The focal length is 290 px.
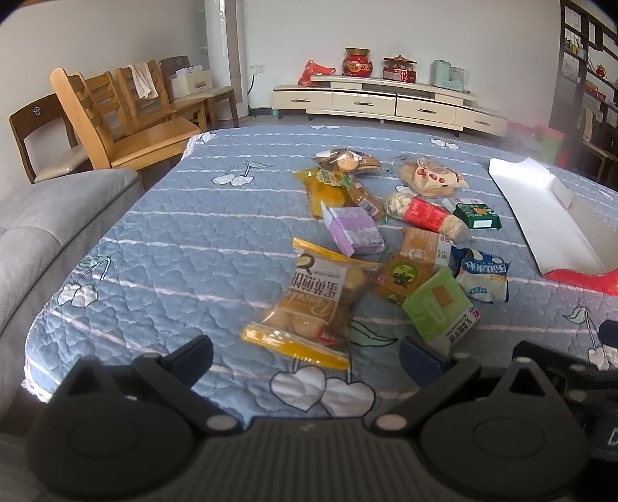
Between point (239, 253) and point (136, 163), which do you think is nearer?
point (239, 253)

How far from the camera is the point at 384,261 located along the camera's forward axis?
0.813ft

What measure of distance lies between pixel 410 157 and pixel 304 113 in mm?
2488

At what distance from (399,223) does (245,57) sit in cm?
288.3

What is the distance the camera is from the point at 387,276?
0.778 ft

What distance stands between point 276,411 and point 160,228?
0.863ft

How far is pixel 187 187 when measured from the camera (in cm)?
40.0

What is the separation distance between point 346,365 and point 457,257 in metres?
0.159

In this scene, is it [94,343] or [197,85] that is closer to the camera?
[94,343]

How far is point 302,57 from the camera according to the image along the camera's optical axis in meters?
2.188

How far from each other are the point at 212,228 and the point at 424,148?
0.445 meters

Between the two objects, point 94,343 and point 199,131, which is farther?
point 199,131

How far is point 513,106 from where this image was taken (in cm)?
194.5

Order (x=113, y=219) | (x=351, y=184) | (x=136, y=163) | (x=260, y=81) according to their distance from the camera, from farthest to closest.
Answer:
1. (x=260, y=81)
2. (x=136, y=163)
3. (x=113, y=219)
4. (x=351, y=184)

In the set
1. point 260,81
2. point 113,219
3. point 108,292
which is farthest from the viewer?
point 260,81

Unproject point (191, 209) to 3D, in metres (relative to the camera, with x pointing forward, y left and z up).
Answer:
(0.351, 0.150, 0.080)

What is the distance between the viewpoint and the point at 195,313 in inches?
8.91

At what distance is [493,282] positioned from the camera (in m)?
0.213

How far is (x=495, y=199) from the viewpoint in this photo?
0.369 m

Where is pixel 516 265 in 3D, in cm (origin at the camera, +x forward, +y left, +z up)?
(26.0, -23.0, 0.6)

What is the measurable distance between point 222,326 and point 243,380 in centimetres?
5.1

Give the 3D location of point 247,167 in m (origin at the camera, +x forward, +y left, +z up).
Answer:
(0.439, 0.096, 0.166)

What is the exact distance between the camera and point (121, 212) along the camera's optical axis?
2.070 ft
